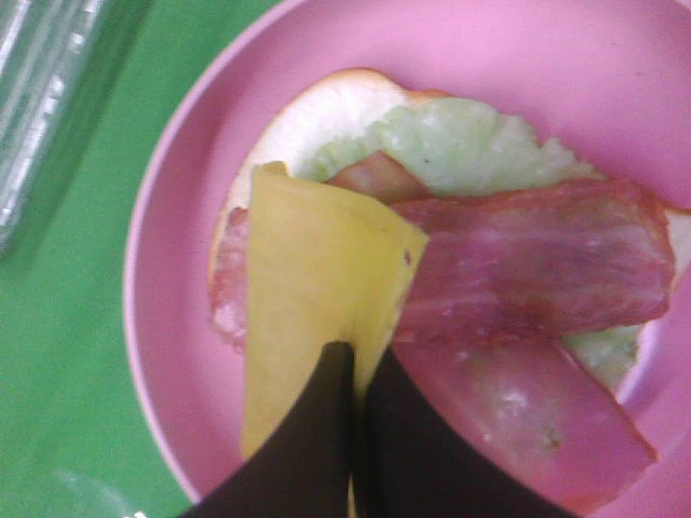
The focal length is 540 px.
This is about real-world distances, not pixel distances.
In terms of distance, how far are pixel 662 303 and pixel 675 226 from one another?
0.03m

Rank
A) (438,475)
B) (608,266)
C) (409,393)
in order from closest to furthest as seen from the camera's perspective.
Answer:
(438,475) < (409,393) < (608,266)

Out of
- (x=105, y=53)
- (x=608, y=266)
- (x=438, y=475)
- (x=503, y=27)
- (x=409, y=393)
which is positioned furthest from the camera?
(x=105, y=53)

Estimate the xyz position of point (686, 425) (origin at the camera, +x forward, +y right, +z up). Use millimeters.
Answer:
(178, 111, -61)

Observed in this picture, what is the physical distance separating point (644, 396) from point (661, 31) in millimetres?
117

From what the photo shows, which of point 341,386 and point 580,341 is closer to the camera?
point 341,386

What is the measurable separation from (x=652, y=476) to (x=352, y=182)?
0.14 meters

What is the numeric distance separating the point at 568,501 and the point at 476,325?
0.204 ft

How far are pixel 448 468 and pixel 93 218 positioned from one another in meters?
0.18

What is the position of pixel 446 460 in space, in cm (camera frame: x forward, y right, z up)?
(7.3, 1.3, -2.9)

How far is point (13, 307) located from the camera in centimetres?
21.8

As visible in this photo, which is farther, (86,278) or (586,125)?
(86,278)

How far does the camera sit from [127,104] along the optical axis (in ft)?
0.68

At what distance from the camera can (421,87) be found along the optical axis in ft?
0.61

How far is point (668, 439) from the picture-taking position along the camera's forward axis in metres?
0.18

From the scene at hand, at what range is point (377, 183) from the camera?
0.16 meters

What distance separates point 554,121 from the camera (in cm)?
18.4

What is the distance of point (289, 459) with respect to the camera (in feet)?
0.24

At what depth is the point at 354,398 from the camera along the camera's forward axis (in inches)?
4.01

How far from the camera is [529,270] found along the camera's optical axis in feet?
0.48

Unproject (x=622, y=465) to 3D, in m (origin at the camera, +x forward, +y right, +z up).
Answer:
(0.157, 0.079, -0.065)

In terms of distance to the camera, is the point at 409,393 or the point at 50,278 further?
the point at 50,278
